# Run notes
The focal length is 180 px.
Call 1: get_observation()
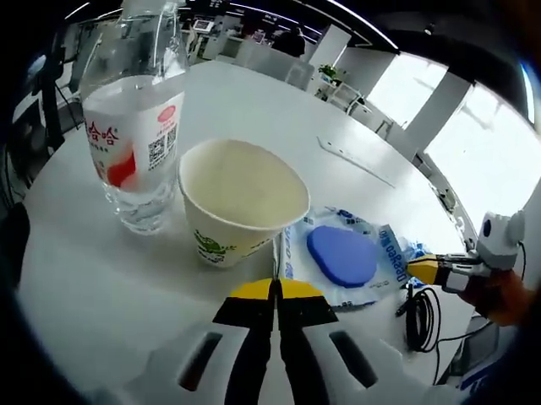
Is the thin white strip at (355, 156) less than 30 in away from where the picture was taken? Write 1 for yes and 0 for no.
1
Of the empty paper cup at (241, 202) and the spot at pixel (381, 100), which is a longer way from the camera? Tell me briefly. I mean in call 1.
The spot at pixel (381, 100) is farther.
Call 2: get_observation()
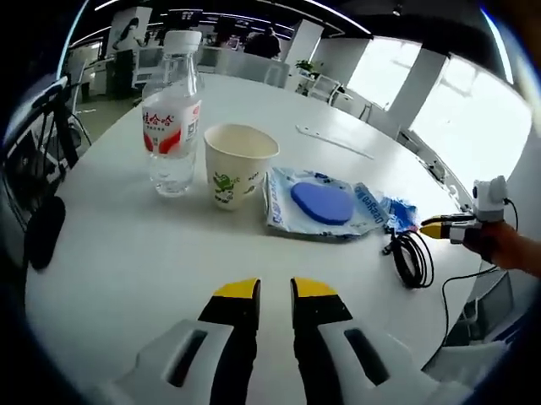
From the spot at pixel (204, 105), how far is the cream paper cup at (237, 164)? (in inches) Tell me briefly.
Roughly 14.1 in in a straight line.
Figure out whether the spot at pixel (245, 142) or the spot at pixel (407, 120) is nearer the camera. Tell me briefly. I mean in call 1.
The spot at pixel (245, 142), I think.
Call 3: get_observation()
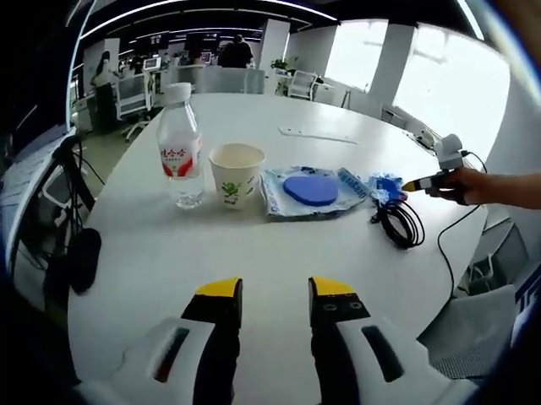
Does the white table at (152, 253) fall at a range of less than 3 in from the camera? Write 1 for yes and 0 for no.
0
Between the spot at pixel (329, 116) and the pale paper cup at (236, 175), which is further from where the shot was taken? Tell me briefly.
I think the spot at pixel (329, 116).
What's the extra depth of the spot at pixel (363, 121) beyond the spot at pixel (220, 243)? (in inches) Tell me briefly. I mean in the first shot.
The spot at pixel (363, 121) sits 113.8 in further back.
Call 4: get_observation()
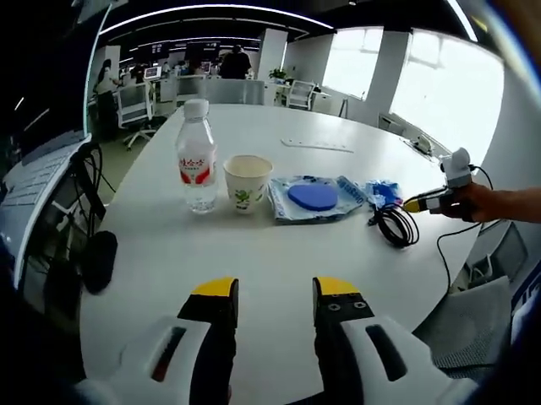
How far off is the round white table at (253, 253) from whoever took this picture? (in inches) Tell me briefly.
It's about 9.4 in away.
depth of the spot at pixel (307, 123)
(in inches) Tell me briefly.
The depth is 31.7 in.
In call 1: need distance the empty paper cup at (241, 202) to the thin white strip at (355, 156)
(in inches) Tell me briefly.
Estimated: 15.8 in.
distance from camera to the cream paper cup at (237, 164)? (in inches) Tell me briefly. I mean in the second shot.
It's about 5.9 in away.
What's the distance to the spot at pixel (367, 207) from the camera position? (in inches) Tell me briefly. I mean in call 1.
11.6 in, roughly.
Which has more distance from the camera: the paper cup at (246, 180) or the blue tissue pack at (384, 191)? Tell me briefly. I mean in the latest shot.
The blue tissue pack is farther.
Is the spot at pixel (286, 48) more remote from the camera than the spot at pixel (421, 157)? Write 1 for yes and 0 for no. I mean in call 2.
1
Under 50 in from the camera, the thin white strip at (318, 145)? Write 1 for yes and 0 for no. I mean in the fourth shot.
1
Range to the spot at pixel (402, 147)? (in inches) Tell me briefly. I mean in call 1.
Depth: 49.6 in.
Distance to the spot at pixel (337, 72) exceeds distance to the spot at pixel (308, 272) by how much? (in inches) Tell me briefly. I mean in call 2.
147.7 in.
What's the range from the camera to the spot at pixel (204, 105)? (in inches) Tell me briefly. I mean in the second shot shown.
Around 15.3 in.
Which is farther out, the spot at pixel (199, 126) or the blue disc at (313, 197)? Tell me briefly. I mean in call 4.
The blue disc at (313, 197), I'd say.
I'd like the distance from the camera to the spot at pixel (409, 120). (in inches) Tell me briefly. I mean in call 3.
Somewhere near 75.8 in.
